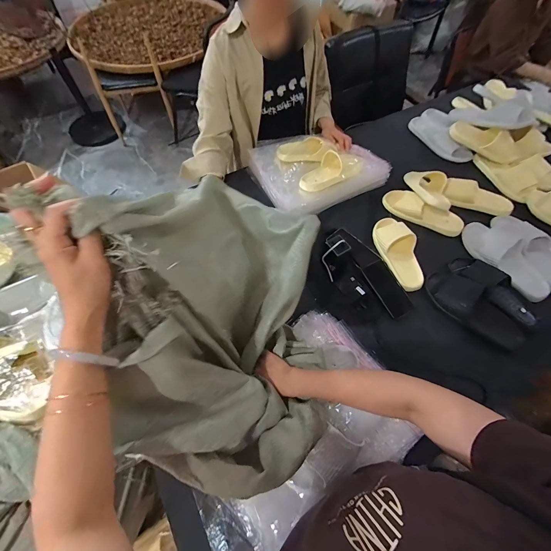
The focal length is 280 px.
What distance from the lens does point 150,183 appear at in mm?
2209

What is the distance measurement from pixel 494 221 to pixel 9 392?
1.389 meters

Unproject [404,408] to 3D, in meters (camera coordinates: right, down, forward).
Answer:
(0.184, 0.190, 0.407)

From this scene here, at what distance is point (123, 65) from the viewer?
202.0 cm

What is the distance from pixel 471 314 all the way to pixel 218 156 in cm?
89.7

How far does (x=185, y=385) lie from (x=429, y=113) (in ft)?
4.614

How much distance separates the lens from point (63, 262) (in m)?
0.272

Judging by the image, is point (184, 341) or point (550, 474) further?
point (184, 341)

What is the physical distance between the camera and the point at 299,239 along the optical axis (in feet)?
1.753

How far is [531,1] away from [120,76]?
241.3 cm

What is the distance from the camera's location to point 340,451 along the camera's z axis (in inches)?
21.68

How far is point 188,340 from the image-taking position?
401 mm

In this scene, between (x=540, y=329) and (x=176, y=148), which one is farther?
(x=176, y=148)

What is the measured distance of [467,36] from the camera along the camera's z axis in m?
1.567

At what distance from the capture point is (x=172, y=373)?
1.144 ft

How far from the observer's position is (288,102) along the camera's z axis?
1.030m

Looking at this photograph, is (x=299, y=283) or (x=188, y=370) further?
(x=299, y=283)

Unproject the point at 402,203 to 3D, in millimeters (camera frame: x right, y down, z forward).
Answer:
(418, -237, 930)

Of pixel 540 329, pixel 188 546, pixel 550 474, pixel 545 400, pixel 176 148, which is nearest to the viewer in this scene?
pixel 550 474

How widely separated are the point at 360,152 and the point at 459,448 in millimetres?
965

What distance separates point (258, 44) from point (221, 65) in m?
0.130

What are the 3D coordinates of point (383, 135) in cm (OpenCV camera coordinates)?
(50.6, -65.3, 132.2)

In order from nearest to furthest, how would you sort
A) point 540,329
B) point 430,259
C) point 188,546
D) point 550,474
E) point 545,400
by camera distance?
1. point 550,474
2. point 188,546
3. point 430,259
4. point 540,329
5. point 545,400
